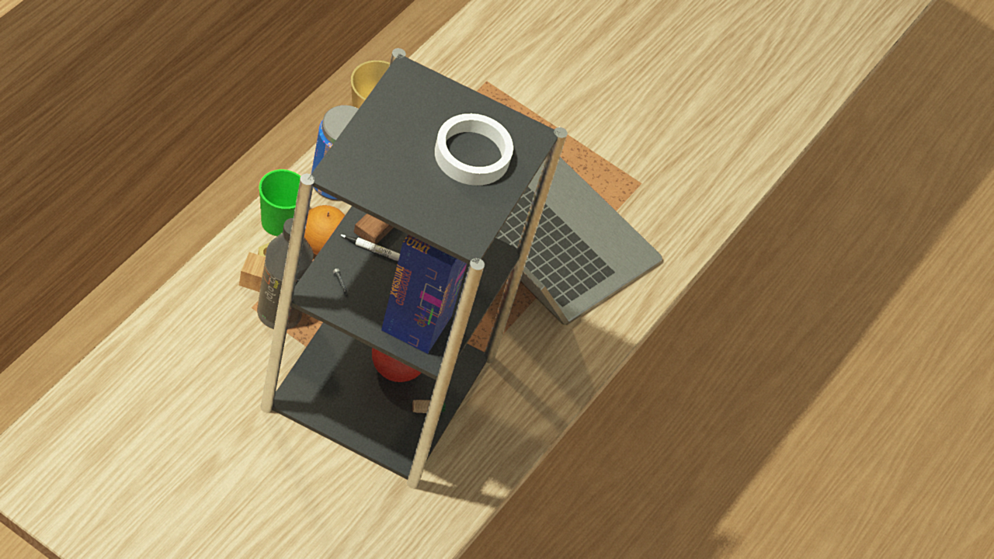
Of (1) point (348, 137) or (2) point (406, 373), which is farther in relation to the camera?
(2) point (406, 373)

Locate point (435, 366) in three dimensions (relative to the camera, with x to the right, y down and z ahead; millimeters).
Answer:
(-80, 112, 2861)

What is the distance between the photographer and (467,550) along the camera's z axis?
3.72 meters

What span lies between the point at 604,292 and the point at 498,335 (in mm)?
231

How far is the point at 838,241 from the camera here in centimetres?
426.7

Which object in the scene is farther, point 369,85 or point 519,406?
point 369,85

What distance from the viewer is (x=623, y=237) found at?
3369 millimetres

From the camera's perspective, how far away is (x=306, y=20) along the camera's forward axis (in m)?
4.01

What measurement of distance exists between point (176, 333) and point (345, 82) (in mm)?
1242

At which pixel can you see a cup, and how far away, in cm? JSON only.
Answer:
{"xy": [278, 199], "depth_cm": 327.7}

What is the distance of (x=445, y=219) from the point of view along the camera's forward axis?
8.793 ft

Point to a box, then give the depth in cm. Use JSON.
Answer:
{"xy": [422, 293], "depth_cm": 278.1}

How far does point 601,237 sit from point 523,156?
2.033ft

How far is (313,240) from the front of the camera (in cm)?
321.4

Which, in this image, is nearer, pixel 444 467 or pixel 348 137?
pixel 348 137

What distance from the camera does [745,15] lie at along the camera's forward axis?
3714mm

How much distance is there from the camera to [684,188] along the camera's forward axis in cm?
346.5

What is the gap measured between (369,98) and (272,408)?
537mm

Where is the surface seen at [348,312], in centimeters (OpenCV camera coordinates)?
(-19.5, 4.3, 288.6)
